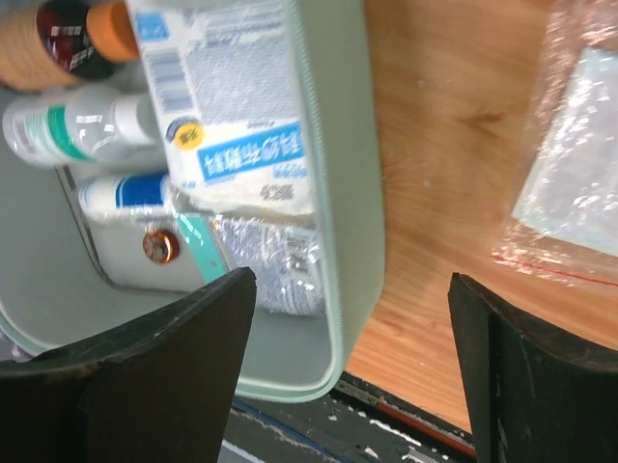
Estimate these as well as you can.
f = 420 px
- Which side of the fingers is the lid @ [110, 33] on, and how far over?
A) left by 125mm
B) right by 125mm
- A
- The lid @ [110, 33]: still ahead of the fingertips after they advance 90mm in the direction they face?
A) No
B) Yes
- B
